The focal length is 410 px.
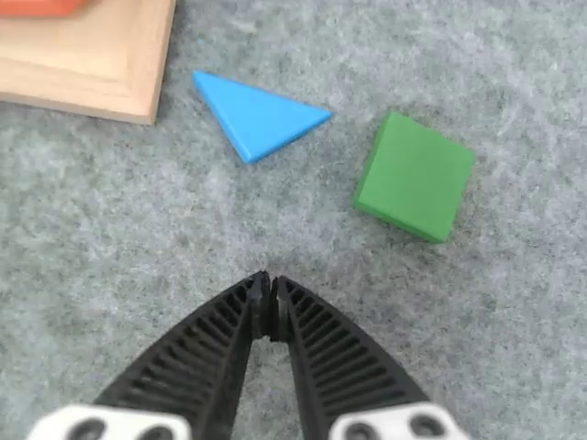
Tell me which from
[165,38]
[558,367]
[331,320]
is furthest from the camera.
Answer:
[558,367]

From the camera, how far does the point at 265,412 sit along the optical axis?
133 mm

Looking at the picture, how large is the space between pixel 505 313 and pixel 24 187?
6.66 inches

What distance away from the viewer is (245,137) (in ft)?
0.439

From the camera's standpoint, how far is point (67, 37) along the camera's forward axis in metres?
0.132

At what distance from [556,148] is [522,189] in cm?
2.4

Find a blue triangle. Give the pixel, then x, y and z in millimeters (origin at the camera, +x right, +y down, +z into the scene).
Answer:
(257, 118), at (-15, -33, 136)

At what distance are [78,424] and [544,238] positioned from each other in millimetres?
163

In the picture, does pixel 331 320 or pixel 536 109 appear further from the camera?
pixel 536 109

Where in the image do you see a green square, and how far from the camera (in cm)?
[414,174], 14.3 cm

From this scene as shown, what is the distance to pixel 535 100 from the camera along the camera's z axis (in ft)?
0.550

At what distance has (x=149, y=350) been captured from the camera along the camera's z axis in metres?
0.091

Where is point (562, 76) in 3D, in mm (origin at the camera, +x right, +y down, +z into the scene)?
(108, -60, 172)

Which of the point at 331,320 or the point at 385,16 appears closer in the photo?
the point at 331,320

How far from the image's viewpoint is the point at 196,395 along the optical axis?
81mm

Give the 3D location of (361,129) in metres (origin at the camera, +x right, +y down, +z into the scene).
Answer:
(0.022, -0.033, 0.152)

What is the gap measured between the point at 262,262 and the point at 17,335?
7.5 centimetres

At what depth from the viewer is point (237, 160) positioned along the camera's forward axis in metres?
0.141

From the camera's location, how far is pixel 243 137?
0.134 m
